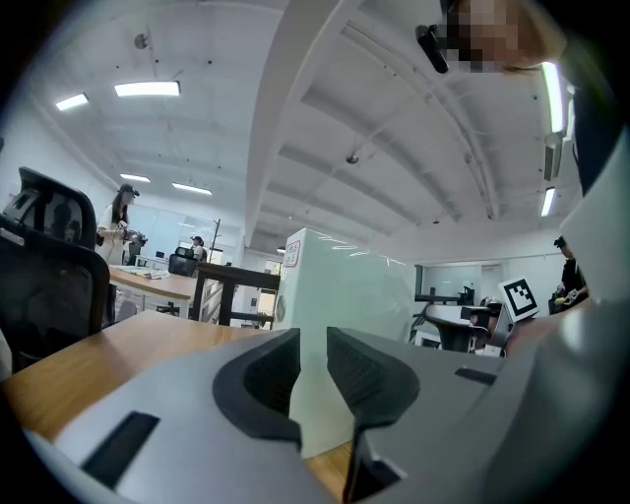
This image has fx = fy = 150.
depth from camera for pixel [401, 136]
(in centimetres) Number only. 209.5
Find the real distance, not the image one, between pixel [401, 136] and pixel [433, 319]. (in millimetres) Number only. 3290
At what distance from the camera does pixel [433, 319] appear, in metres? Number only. 0.184
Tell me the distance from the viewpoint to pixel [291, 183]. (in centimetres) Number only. 407.8
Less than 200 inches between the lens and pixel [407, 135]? Yep
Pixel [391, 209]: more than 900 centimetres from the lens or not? Nope
